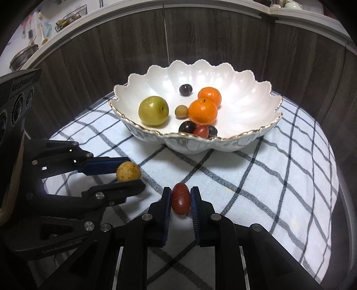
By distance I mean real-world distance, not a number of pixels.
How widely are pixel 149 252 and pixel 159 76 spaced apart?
1.078 feet

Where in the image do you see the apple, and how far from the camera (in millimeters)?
(153, 111), 190 millimeters

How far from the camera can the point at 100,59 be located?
39.6 cm

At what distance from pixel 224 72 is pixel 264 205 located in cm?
28.5

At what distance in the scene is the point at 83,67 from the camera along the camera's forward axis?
39.9 cm

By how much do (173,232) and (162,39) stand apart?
57.3 centimetres

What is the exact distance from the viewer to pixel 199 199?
9.9 cm

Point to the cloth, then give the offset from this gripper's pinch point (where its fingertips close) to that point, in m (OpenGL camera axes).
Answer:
(279, 178), offset (0.131, 0.004, -0.019)

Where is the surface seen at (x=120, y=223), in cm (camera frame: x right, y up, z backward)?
(-6.6, -7.8, -12.9)

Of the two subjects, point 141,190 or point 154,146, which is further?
point 154,146

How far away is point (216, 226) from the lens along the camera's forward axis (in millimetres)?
72

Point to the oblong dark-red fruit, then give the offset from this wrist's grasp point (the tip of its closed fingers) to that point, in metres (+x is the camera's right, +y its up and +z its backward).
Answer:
[180, 201], offset (-0.001, -0.003, 0.021)

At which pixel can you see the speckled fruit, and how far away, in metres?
[128, 171], 0.124 metres

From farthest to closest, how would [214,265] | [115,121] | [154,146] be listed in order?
[115,121]
[154,146]
[214,265]

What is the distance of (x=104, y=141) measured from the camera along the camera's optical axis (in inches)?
8.53

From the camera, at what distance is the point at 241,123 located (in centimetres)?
21.0

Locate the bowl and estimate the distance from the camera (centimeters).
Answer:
(249, 94), 23.1 centimeters

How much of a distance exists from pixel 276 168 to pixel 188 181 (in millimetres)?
127

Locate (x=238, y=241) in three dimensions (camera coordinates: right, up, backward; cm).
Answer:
(3.3, -4.9, -6.1)

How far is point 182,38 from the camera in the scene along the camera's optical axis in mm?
380

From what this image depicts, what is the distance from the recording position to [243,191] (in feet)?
0.479

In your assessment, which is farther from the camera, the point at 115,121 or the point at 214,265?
the point at 115,121
